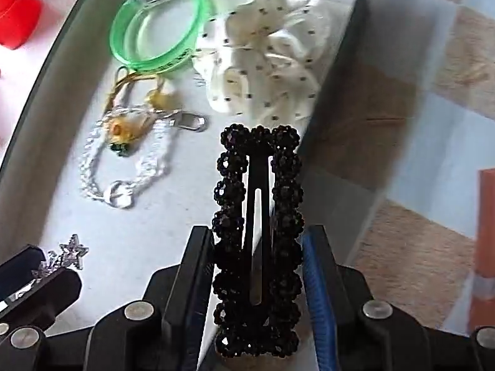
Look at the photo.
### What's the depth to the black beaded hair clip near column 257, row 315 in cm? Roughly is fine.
11 cm.

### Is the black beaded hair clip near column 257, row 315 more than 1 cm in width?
Yes.

